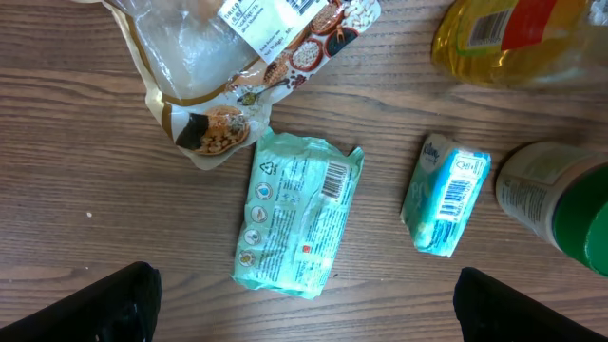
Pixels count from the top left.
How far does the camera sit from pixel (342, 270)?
26.9 cm
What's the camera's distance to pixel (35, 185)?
23.7 cm
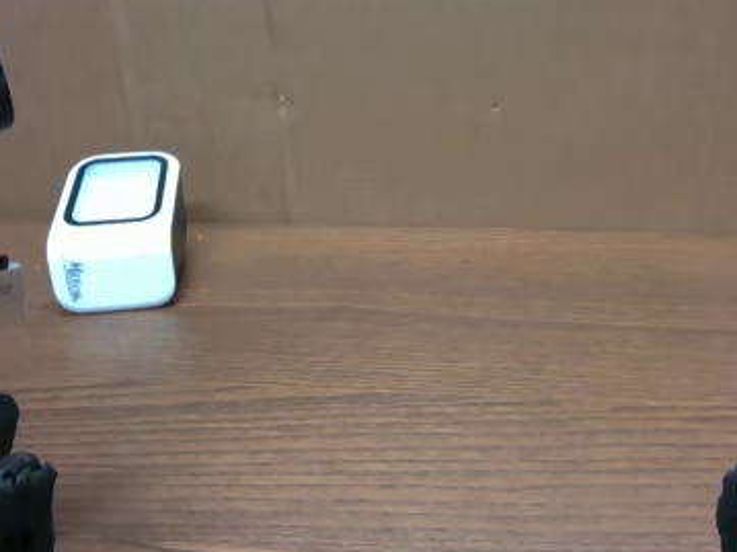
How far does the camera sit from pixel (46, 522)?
9.9 cm
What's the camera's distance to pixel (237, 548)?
31.7 cm
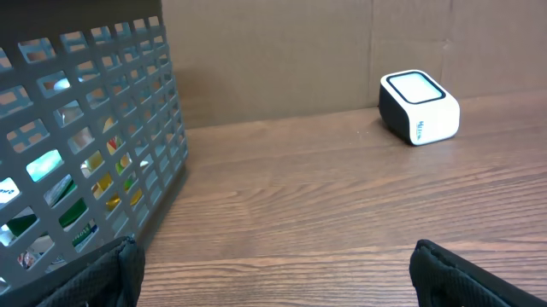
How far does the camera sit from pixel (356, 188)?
37.6 cm
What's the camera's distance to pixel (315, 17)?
52.6 cm
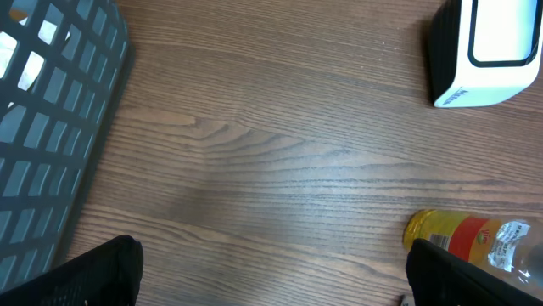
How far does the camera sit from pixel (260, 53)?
34.5 cm
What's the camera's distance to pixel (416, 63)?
34.9 cm
